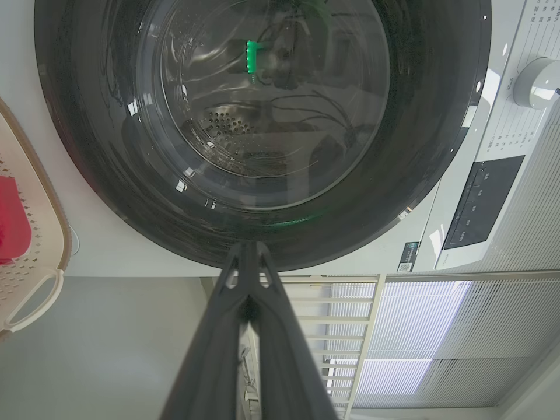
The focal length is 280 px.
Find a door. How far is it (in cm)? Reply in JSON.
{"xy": [90, 175], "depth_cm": 37.0}
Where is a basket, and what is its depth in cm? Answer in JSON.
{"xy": [49, 198], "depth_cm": 43.0}
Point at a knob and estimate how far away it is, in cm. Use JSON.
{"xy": [539, 81], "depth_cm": 31.2}
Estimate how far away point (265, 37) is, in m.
0.343
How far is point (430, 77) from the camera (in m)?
0.289
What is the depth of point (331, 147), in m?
0.377
